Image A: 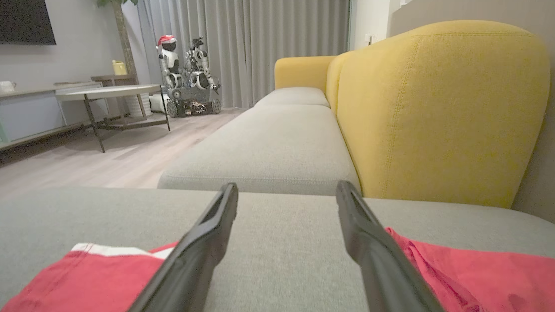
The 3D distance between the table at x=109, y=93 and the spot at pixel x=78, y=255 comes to 210 cm.
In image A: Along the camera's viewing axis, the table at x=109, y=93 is 194 cm out.
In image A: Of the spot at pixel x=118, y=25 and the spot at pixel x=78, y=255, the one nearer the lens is the spot at pixel x=78, y=255.
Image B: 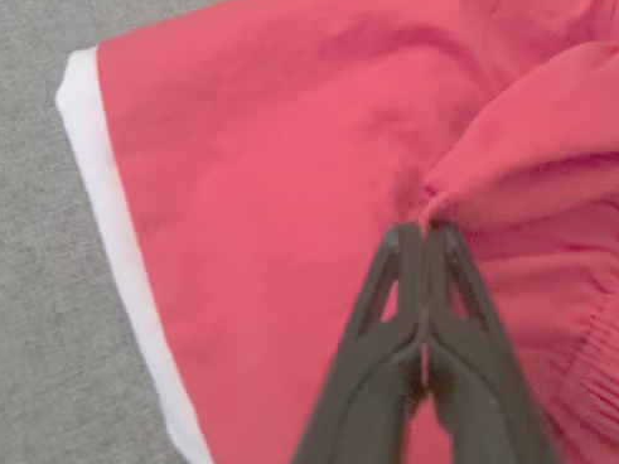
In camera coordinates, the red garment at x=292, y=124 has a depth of 18 cm.
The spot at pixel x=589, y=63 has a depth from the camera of 15 cm.
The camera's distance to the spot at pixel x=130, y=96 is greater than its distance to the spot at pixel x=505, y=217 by 5 cm.
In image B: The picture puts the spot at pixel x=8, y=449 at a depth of 16 cm.
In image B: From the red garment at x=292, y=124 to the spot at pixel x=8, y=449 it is 11 cm.
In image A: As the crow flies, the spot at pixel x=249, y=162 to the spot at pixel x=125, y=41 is 340 cm.
